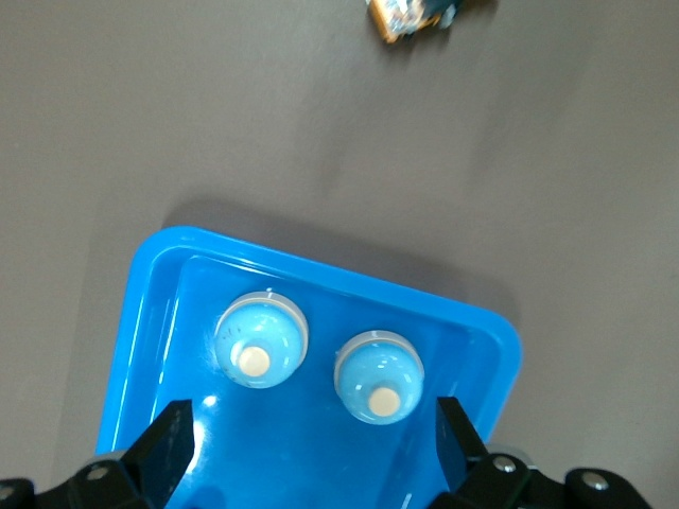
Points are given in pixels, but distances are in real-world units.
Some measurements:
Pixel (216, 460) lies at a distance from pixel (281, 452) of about 51 mm.
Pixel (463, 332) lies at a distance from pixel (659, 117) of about 195 mm.
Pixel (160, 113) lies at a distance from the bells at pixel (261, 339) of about 159 mm.
